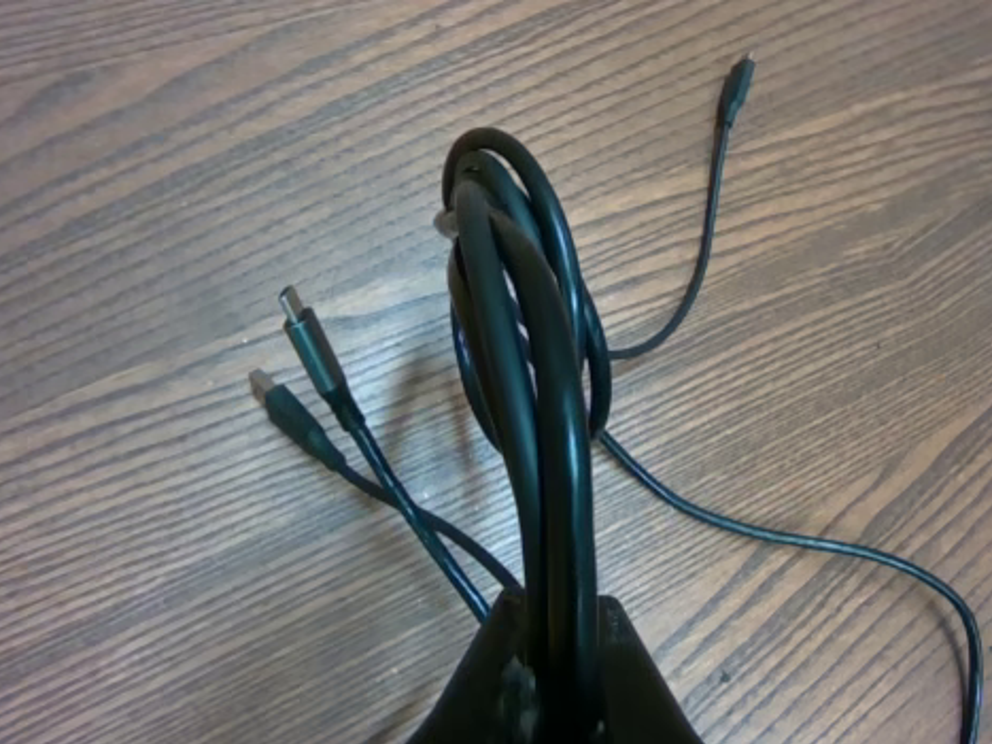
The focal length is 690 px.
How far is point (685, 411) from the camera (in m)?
0.293
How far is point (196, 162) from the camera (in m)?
0.266
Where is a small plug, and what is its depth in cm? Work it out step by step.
Location: (304, 330)
Endpoints: (283, 289), (355, 428)
Apparent size = sqrt((355 - 283)**2 + (428 - 289)**2) = 157 px
Actual size ~ 6.1 cm
Depth = focal length * actual size / apparent size = 690 * 6.1 / 157 = 26.8 cm
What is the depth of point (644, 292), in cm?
30.1
